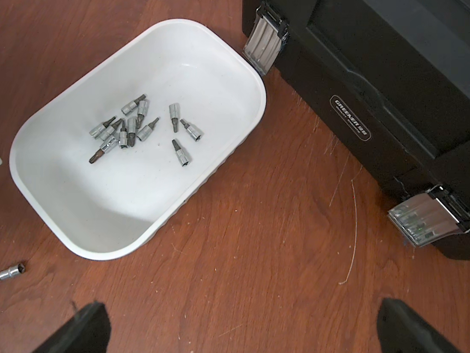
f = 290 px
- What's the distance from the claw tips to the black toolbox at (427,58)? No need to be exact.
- I estimate 22cm.
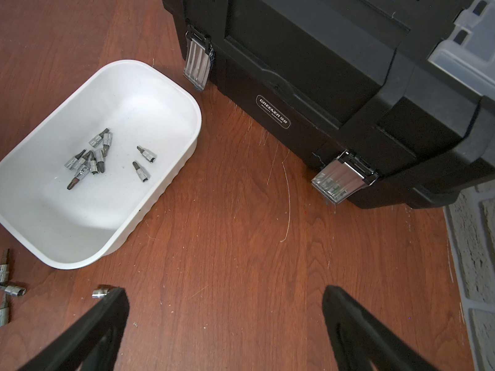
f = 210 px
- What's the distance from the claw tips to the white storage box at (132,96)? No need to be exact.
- I estimate 34cm.
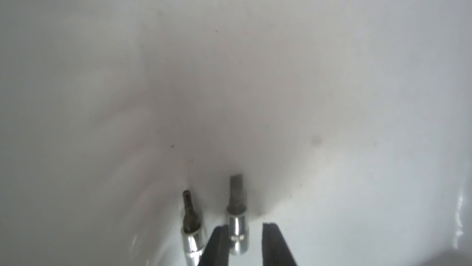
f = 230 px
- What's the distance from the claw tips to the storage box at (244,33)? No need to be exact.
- I estimate 7cm.
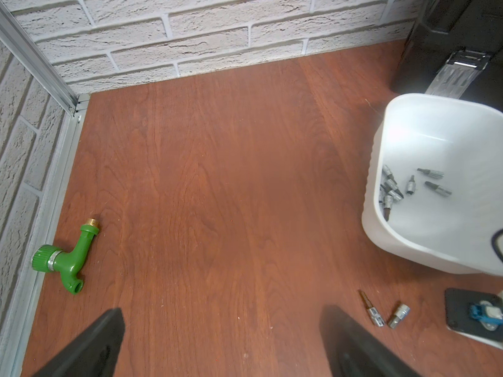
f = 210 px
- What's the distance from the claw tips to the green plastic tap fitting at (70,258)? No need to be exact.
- I estimate 33cm.
